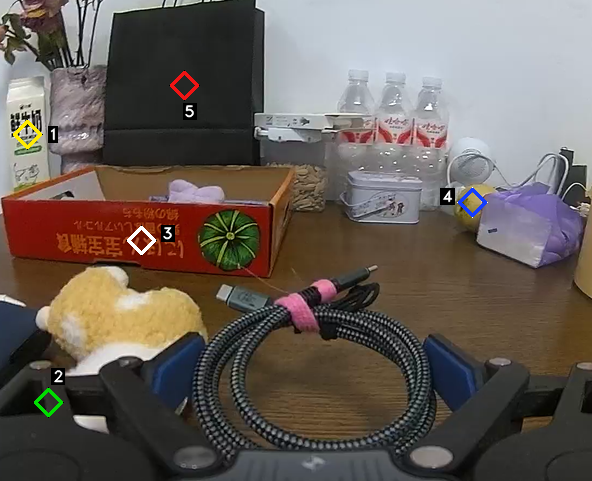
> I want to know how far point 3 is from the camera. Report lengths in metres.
0.37
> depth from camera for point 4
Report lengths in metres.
0.51
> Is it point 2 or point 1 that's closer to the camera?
point 2
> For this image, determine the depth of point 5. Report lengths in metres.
0.56
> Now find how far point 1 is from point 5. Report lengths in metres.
0.29
